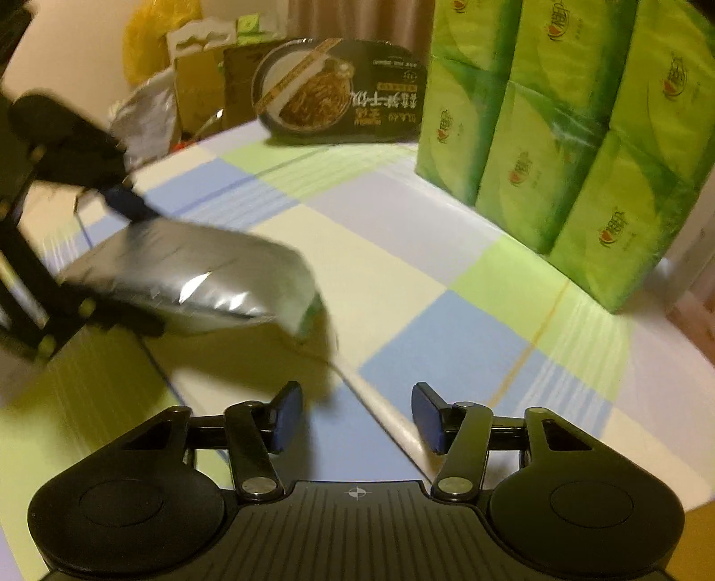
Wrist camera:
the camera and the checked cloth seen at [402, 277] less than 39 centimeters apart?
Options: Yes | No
Yes

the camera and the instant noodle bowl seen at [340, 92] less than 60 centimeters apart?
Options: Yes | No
Yes

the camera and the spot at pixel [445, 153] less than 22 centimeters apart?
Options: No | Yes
No

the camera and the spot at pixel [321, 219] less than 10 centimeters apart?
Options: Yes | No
No

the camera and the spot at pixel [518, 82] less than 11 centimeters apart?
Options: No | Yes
No

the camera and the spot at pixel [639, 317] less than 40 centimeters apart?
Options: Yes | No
Yes

